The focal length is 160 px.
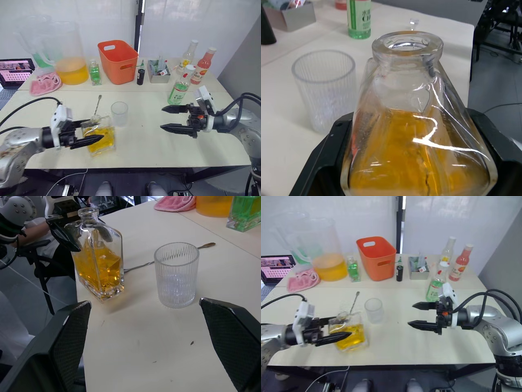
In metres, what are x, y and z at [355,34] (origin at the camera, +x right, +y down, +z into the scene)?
(-0.094, -0.172, 0.431)

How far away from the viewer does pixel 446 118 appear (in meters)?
0.07

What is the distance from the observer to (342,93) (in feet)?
0.60

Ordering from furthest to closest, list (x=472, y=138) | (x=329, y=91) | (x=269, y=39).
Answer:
(x=269, y=39) > (x=329, y=91) > (x=472, y=138)

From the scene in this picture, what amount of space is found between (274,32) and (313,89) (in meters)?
0.37

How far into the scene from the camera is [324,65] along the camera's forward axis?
0.21 m

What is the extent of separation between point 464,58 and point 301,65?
1.275 ft

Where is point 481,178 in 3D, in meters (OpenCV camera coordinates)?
(0.031, 0.028, 0.054)

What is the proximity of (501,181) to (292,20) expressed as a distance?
532 millimetres

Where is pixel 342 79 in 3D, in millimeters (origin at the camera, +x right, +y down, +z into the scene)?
(-51, -20, 170)

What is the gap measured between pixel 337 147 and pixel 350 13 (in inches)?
16.63

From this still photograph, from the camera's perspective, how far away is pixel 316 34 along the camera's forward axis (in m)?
0.43

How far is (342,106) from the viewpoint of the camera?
19.8 centimetres

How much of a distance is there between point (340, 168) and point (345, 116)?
0.081 feet

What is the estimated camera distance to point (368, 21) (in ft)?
1.40

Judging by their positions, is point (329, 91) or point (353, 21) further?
point (353, 21)

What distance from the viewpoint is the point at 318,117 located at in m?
0.20

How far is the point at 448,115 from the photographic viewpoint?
0.07 m

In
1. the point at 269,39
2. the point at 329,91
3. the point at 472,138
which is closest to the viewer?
the point at 472,138

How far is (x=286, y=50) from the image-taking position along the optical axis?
1.199ft

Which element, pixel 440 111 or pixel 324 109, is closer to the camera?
pixel 440 111

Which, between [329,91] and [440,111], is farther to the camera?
[329,91]
